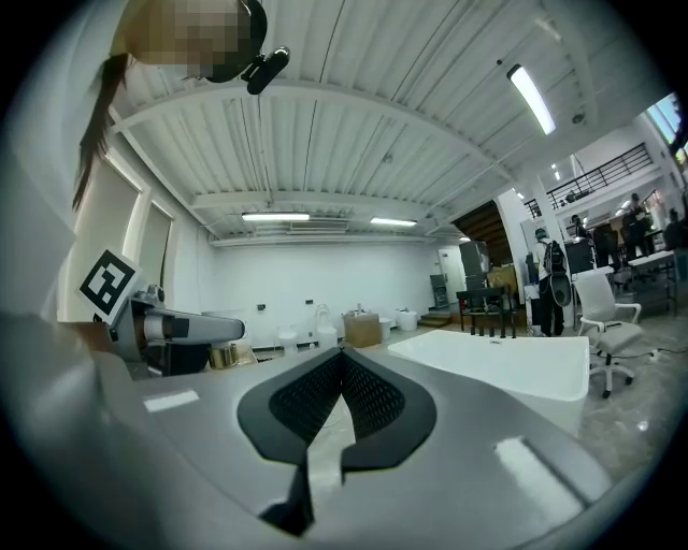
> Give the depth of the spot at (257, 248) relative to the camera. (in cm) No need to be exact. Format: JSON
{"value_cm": 366}
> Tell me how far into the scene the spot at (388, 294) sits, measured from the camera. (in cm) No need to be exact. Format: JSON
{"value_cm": 435}
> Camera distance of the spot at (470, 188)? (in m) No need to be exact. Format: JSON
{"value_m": 2.65}
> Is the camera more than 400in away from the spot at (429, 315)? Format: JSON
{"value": false}
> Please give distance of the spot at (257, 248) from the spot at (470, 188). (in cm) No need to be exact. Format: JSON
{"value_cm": 494}
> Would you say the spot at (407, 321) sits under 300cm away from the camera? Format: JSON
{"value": false}
